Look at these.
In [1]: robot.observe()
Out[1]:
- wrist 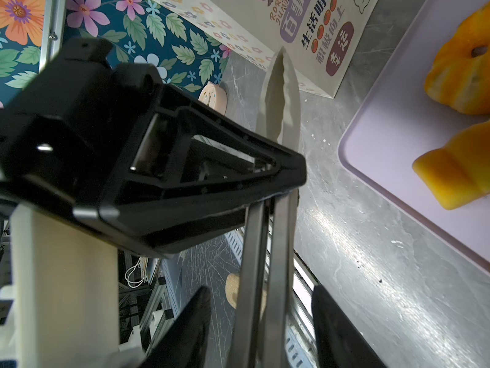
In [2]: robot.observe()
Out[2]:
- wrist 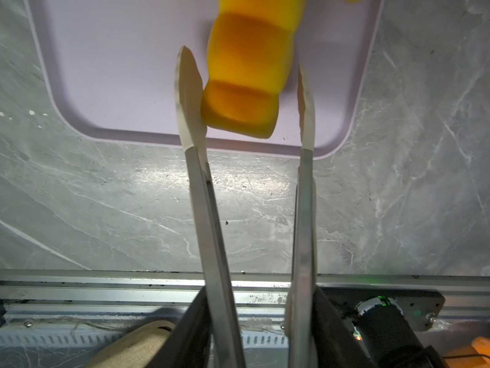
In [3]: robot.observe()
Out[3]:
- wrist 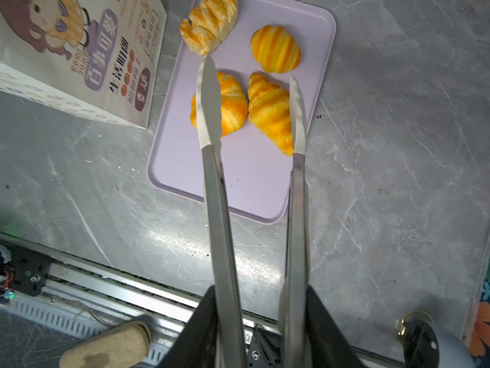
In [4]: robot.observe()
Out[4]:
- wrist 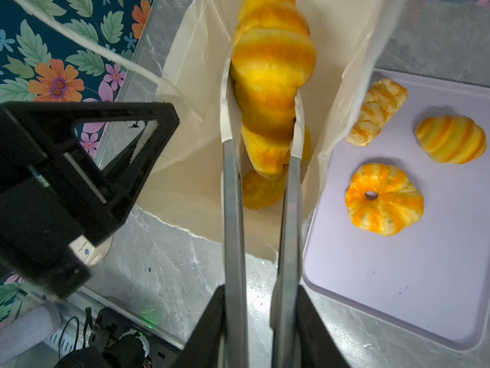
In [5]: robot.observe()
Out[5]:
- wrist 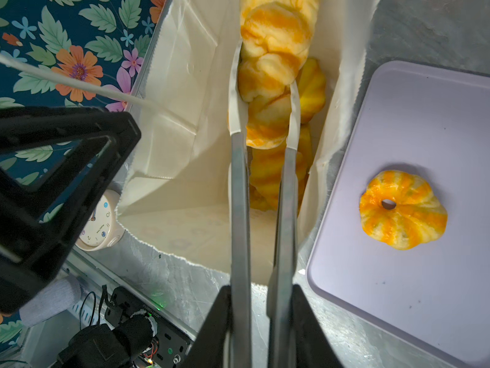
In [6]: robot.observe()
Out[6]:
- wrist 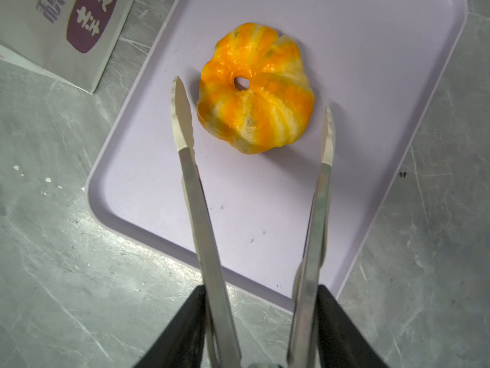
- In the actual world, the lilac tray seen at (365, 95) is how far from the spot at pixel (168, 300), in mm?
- 291 mm
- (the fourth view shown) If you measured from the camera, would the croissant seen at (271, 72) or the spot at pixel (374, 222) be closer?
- the croissant seen at (271, 72)
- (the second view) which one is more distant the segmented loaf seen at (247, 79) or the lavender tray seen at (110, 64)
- the lavender tray
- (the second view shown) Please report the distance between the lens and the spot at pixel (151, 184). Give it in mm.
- 232 mm
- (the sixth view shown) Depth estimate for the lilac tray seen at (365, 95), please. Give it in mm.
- 216 mm
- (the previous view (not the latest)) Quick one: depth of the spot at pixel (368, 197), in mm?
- 314 mm
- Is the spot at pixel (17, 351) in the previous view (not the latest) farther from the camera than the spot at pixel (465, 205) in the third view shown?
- yes
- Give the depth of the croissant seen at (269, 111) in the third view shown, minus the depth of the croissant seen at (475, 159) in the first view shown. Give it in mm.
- 181 mm
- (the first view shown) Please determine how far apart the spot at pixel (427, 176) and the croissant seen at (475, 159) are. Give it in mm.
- 34 mm
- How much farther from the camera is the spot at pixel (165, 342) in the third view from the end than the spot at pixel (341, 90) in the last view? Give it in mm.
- 192 mm
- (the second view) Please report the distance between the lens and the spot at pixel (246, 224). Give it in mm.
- 250 mm
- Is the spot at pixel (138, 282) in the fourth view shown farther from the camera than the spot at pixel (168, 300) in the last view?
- yes
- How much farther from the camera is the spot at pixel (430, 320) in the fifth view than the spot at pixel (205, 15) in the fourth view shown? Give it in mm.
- 132 mm
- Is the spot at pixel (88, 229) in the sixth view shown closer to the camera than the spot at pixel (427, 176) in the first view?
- no
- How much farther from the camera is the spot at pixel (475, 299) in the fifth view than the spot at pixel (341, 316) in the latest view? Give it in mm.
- 202 mm
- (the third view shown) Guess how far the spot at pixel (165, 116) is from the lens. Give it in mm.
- 402 mm
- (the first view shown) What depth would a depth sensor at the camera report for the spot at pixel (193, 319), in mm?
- 74 mm
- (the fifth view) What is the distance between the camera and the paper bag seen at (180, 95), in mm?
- 159 mm
